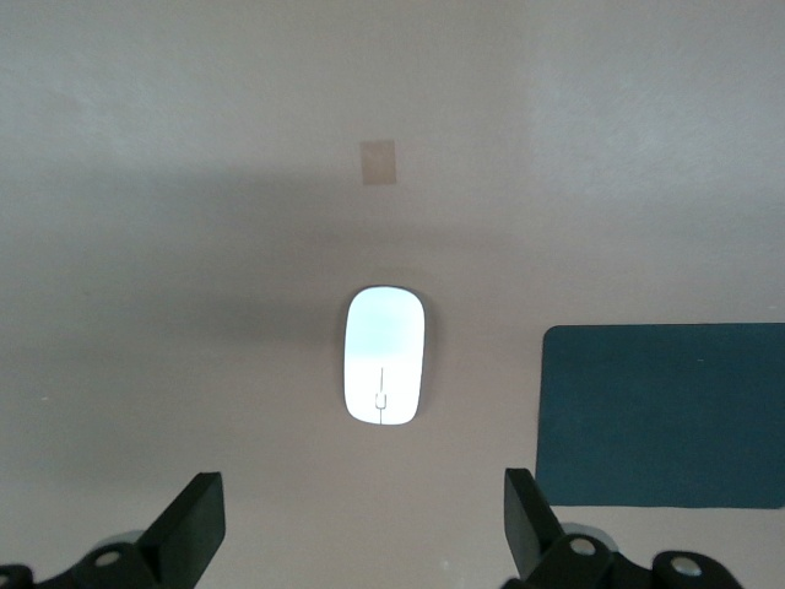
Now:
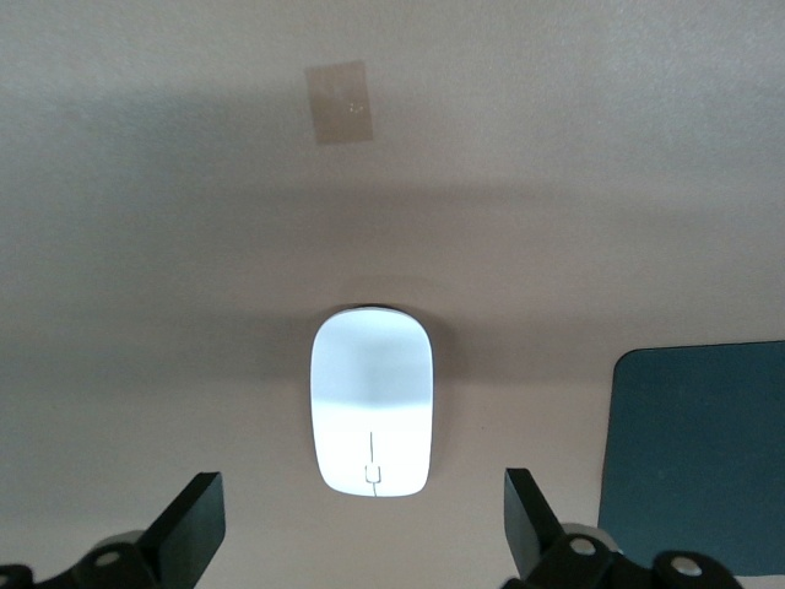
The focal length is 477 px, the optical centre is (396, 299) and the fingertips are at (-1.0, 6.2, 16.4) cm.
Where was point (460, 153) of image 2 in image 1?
[448, 200]
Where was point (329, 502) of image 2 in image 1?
[348, 429]
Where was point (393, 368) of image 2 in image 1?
[399, 325]
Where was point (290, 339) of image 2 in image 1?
[331, 307]
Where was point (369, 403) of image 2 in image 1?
[382, 348]
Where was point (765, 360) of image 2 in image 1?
[642, 337]
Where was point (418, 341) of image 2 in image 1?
[417, 309]
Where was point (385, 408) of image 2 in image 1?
[393, 352]
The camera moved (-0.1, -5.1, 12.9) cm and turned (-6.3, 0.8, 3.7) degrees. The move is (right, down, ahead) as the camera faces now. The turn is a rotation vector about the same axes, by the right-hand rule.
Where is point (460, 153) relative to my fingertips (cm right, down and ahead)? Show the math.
Same point in image 1: (448, 200)
Lens distortion: small
With the camera's turn undone = (448, 200) rotated by (6.3, -0.8, -3.7) degrees = (434, 141)
Parallax in x = 434 - 460 = -26 px
Pixels from centre = 434 - 396 = 38 px
Depth = (focal length * move right - pixels from centre * move ahead) / parallax = (477 * (-0.1) - 38 * 12.9) / (-26) = (-47.7 - 490.2) / (-26) = -537.9 / (-26) = 20.7 cm
Right of the camera = (x - centre x) * depth / focal length = (460 - 396) * 20.7 / 477 = 2.8 cm
Down from the camera = (y - centre y) * depth / focal length = (153 - 299) * 20.7 / 477 = -6.3 cm
Offset = (right, down, depth) - fingertips = (2.8, -6.3, 20.7) - (-1.0, 6.2, 16.4) = (3.8, -12.5, 4.3) cm
Between the fingers? no
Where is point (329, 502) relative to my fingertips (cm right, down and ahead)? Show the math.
Same point in image 1: (348, 429)
Lens distortion: small
With the camera's turn undone = (348, 429) rotated by (6.3, -0.8, -3.7) degrees = (349, 377)
Parallax in y = 377 - 502 = -125 px
Pixels from centre = 377 - 299 = 78 px
Depth = (focal length * move down - pixels from centre * move ahead) / parallax = (477 * (-5.1) - 78 * 12.9) / (-125) = (-2432.7 - 1006.2) / (-125) = -3438.9 / (-125) = 27.5 cm
Right of the camera = (x - centre x) * depth / focal length = (329 - 396) * 27.5 / 477 = -3.9 cm
Down from the camera = (y - centre y) * depth / focal length = (502 - 299) * 27.5 / 477 = 11.7 cm
Offset = (right, down, depth) - fingertips = (-3.9, 11.7, 27.5) - (-1.0, 6.2, 16.4) = (-2.9, 5.5, 11.1) cm
Between the fingers? no
